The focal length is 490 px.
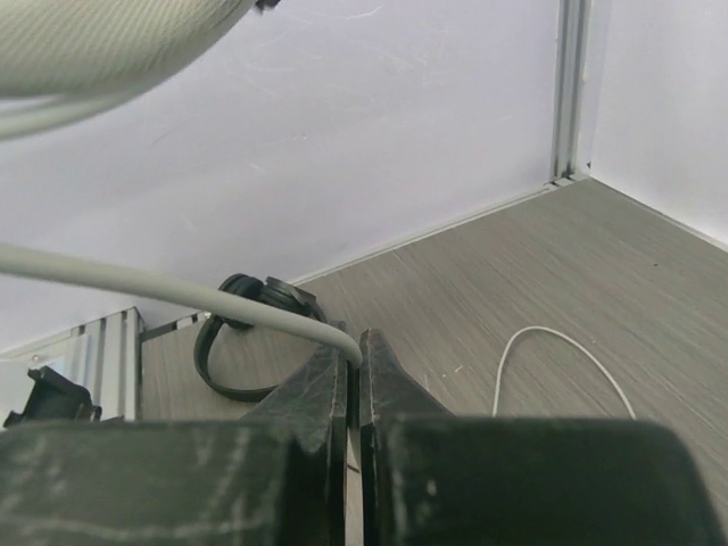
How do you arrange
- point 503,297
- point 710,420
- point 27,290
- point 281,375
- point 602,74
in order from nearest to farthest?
1. point 710,420
2. point 281,375
3. point 503,297
4. point 27,290
5. point 602,74

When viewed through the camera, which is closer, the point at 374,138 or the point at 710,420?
the point at 710,420

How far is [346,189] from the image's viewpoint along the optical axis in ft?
2.412

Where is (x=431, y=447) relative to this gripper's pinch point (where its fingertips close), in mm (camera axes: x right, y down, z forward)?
(7, -8, -116)

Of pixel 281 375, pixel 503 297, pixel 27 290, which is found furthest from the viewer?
pixel 27 290

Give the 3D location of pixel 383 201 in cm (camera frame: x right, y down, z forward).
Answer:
(3.2, -11.1, 77.0)

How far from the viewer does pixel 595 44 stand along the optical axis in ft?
2.301

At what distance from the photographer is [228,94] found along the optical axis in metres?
0.605

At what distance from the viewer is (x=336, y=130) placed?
26.77 inches

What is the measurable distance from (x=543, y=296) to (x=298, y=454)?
586 millimetres

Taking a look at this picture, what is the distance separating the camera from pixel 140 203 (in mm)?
637

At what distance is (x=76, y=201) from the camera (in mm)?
607

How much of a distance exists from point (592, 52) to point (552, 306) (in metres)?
0.403

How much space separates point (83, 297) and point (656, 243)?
2.516 feet

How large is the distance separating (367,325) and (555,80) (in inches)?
19.51

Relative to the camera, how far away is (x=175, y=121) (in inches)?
23.60

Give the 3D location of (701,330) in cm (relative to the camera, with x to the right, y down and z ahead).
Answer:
(34.8, 5.9, 50.1)

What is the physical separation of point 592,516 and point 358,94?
68.5 cm

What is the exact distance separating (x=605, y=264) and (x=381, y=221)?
33.4 centimetres

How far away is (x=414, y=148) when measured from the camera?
739mm

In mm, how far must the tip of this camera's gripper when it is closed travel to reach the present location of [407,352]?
410

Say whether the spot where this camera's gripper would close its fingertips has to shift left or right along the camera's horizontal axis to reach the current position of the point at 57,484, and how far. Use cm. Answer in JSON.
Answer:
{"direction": "left", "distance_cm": 1.7}

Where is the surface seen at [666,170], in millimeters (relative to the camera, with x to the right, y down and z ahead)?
(411, -140, 665)

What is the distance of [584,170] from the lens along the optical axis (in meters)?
0.812

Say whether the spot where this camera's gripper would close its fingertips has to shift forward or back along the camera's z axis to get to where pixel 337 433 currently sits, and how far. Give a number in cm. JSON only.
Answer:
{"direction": "back", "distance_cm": 8.0}

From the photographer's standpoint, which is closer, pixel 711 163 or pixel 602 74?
pixel 711 163
